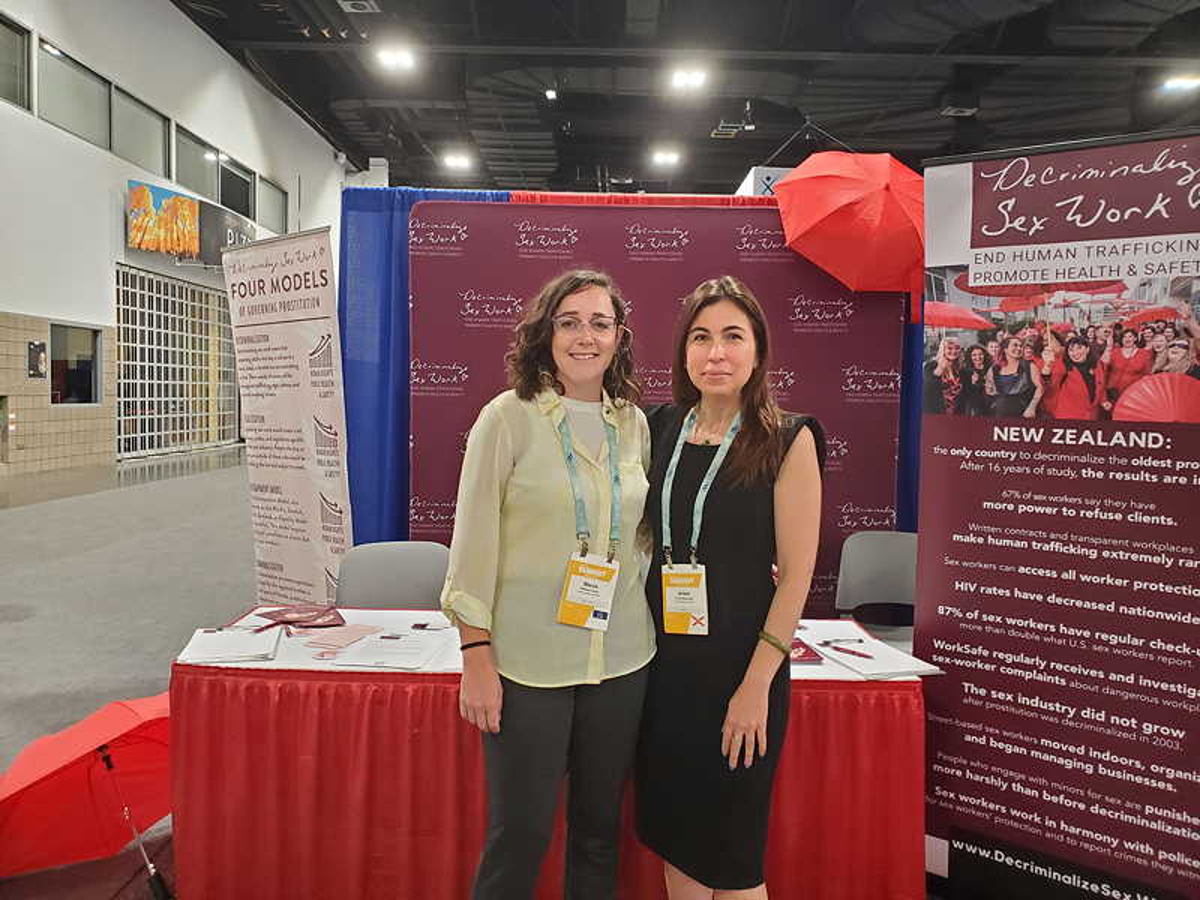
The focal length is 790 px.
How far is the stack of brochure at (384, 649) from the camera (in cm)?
204.5
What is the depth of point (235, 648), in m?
2.03
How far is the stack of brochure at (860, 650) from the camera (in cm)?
211.7
